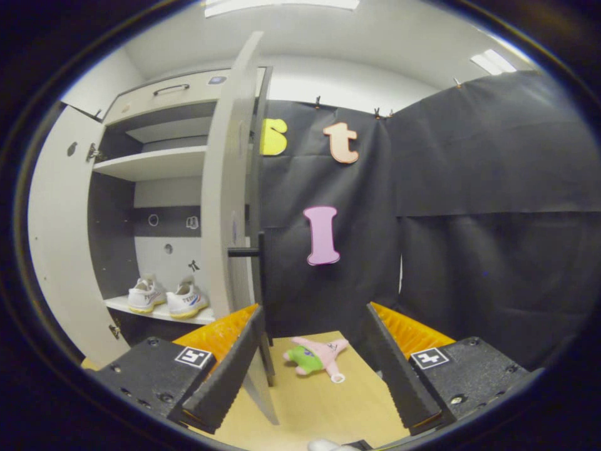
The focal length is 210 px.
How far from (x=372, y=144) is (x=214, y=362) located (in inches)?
48.05

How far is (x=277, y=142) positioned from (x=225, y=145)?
3.010 ft

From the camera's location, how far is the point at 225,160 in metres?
0.158

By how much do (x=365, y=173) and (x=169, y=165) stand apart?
92.9 centimetres

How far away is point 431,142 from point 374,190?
1.401 feet

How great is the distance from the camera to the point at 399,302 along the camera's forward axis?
3.277ft

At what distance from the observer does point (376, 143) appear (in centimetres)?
102.8

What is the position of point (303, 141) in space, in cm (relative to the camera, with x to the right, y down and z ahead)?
(1.3, -51.2, 99.4)

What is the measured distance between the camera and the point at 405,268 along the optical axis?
96.5 centimetres

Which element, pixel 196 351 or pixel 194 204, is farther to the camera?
pixel 194 204

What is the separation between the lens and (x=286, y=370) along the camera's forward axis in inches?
22.93

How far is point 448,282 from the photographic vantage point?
67.9cm

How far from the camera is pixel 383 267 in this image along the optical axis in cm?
100.7

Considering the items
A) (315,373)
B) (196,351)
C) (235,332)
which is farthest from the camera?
(315,373)

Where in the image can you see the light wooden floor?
[317, 407]

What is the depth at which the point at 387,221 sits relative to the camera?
1008 mm

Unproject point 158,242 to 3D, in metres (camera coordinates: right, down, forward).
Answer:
(-0.532, 0.066, 0.608)

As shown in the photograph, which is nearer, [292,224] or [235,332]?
[235,332]
